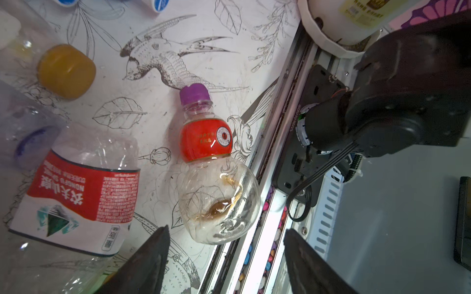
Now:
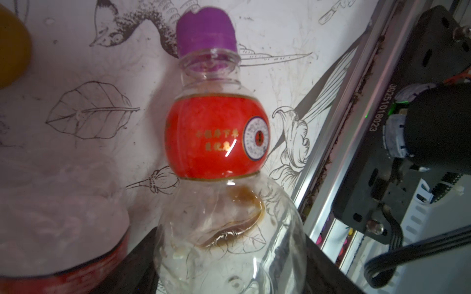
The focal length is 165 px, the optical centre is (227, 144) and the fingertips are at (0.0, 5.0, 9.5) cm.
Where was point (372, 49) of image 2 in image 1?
[290, 86]
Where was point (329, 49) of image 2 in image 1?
[259, 85]
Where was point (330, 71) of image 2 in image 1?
[261, 96]
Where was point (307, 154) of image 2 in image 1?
[251, 144]
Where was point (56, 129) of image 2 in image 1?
[97, 122]
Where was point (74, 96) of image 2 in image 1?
[110, 105]
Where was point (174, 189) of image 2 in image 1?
[166, 162]
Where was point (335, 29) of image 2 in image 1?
[261, 75]
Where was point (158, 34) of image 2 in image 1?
[160, 75]
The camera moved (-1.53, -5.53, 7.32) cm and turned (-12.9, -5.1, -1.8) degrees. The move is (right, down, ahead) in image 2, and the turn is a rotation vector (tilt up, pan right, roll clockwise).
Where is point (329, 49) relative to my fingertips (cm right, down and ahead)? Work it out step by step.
Match in image 1: (259, 85)
Lens distortion: small
With the camera's turn undone = (259, 85) rotated by (12.9, 5.1, 1.8) degrees = (282, 38)
Shift in x = 282 − 329 = -47 px
Pixels from centre = 282 − 227 = 55 px
Depth = (focal length × move right − pixels from centre × move ahead) ÷ shift = (165 × (-1.53) − 55 × 7.32) ÷ (-47) = (-252.45 − 402.6) ÷ (-47) = -655.05 ÷ (-47) = 13.9 cm
Right of the camera ≈ 8.6 cm
Down from the camera ≈ -7.5 cm
Offset = (right, down, depth) − fingertips = (8.6, -7.5, 13.9) − (0.0, 5.0, 9.5) = (8.6, -12.5, 4.4) cm
Between the fingers? no
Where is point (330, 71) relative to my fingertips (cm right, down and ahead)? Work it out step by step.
Match in image 1: (261, 96)
Lens distortion: small
With the camera's turn undone = (261, 96) rotated by (12.9, 5.1, 1.8) degrees = (283, 52)
Shift in x = 283 − 330 = -47 px
Pixels from centre = 283 − 227 = 56 px
Depth = (focal length × move right − pixels from centre × move ahead) ÷ shift = (165 × (-1.53) − 56 × 7.32) ÷ (-47) = (-252.45 − 409.92) ÷ (-47) = -662.37 ÷ (-47) = 14.1 cm
Right of the camera ≈ 8.8 cm
Down from the camera ≈ -5.9 cm
Offset = (right, down, depth) − fingertips = (8.8, -5.9, 14.1) − (0.0, 5.0, 9.5) = (8.8, -10.9, 4.6) cm
Between the fingers? no
